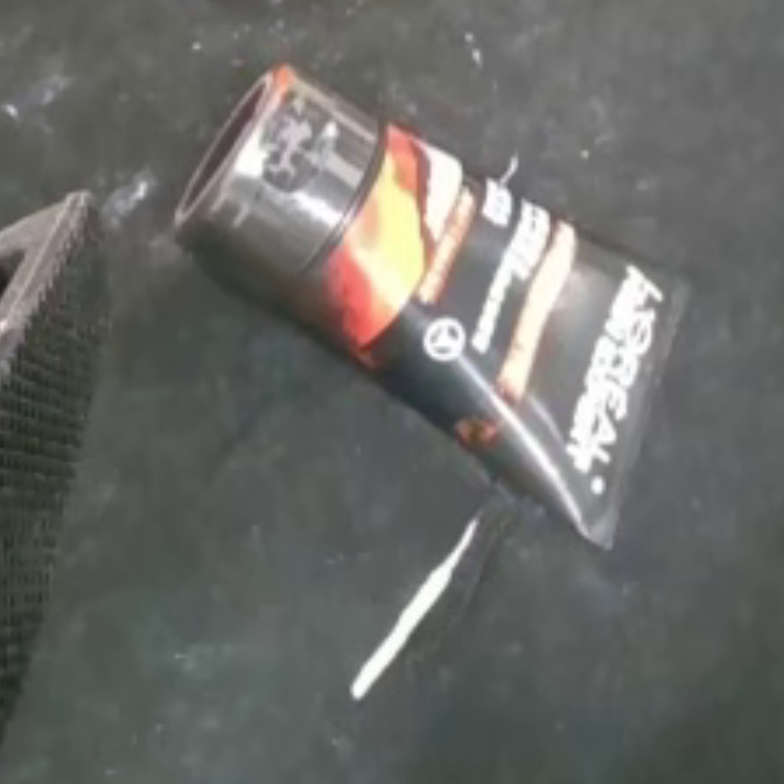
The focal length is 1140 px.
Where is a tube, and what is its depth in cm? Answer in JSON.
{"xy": [505, 316], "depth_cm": 26.3}
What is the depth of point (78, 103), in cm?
28.0
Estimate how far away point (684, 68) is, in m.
0.338
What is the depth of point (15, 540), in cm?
9.3
